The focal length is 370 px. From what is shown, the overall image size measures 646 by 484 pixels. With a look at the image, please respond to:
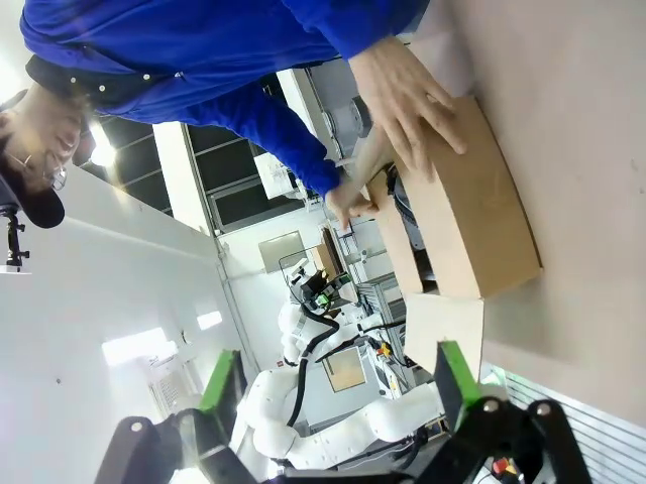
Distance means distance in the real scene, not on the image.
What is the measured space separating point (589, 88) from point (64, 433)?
2431 mm

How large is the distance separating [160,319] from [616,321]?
3.473m

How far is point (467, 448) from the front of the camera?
8.3cm

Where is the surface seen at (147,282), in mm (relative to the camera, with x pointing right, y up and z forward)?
(-1680, -292, 3177)

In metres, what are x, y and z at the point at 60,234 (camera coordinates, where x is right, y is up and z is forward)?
(-1.909, 0.129, 2.139)

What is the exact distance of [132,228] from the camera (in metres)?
3.255

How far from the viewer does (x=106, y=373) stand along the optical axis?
2.114 metres

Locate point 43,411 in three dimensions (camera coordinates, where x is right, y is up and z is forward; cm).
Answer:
(-154.1, -87.8, 142.9)

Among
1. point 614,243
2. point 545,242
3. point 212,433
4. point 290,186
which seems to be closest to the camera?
point 212,433

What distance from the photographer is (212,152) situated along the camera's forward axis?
5.840m

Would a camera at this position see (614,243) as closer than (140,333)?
Yes

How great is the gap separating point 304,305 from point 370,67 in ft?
2.565

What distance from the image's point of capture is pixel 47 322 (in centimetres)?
175.1

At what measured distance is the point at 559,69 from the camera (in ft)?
0.870

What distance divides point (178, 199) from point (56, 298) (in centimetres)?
366.4

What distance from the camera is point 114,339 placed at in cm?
236.7

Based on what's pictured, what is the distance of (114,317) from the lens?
8.153 feet

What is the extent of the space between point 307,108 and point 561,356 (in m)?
1.721

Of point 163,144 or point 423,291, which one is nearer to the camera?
point 423,291

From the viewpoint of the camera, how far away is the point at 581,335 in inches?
14.05

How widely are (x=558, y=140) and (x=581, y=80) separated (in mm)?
77

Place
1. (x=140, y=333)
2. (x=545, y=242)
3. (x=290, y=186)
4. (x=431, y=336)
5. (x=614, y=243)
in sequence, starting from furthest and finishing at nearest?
1. (x=290, y=186)
2. (x=140, y=333)
3. (x=431, y=336)
4. (x=545, y=242)
5. (x=614, y=243)

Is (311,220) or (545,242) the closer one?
(545,242)
